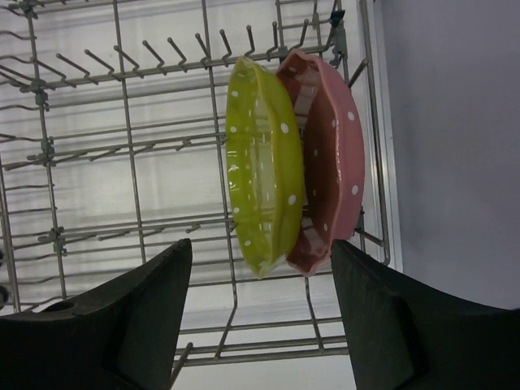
From the end effector fingertips to the yellow-green plate at [262, 166] it is 6.4 inches.
